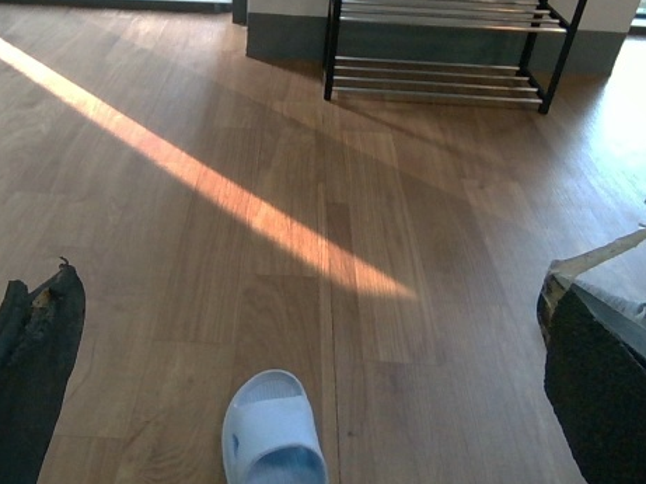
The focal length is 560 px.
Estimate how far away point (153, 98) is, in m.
1.21
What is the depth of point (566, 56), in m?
1.25
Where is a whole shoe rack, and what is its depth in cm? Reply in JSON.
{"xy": [348, 73], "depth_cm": 134.1}
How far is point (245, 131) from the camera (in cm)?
109.8
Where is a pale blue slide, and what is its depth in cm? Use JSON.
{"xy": [273, 459], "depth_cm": 51.0}
